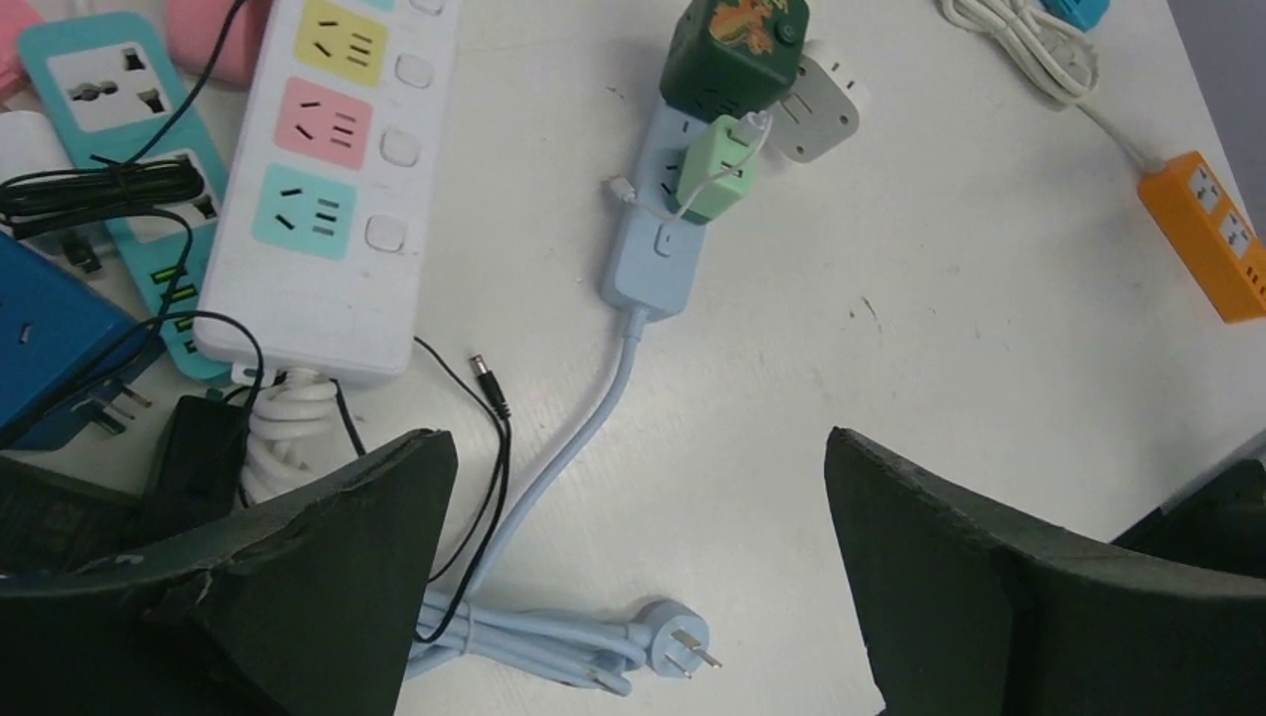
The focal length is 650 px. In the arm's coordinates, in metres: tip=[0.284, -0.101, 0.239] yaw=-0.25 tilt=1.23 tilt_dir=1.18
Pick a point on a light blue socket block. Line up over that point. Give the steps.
Light blue socket block: pixel (50, 41)
Where the gripper would land: (496, 514)
Error right in the picture ≈ -0.200 m
Error up in the picture ≈ 0.174 m
Picture right, in the arm's axes = (cos(yaw), sin(yaw)) = (cos(-0.25), sin(-0.25)) = (0.969, -0.247)
Picture up, in the arm's axes = (-sin(yaw), cos(yaw)) = (0.247, 0.969)
Move = error right × picture right + error up × picture up = -0.200 × (0.969, -0.247) + 0.174 × (0.247, 0.969) = (-0.151, 0.218) m
Target = tip + move = (0.284, -0.101) + (-0.151, 0.218) = (0.133, 0.117) m
Distance to move = √((-0.151)² + 0.218²) = 0.265 m
Lined up to begin with (within 0.02 m)? 0.265 ≥ 0.02, so no
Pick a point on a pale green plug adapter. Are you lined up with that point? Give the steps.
Pale green plug adapter: pixel (714, 155)
Where the gripper would land: (496, 514)
Error right in the picture ≈ 0.078 m
Error up in the picture ≈ 0.168 m
Picture right, in the arm's axes = (cos(yaw), sin(yaw)) = (cos(-0.25), sin(-0.25)) = (0.969, -0.247)
Picture up, in the arm's axes = (-sin(yaw), cos(yaw)) = (0.247, 0.969)
Move = error right × picture right + error up × picture up = 0.078 × (0.969, -0.247) + 0.168 × (0.247, 0.969) = (0.117, 0.144) m
Target = tip + move = (0.284, -0.101) + (0.117, 0.144) = (0.401, 0.043) m
Distance to move = √(0.117² + 0.144²) = 0.186 m
Lined up (within 0.02 m)? 0.186 ≥ 0.02, so no
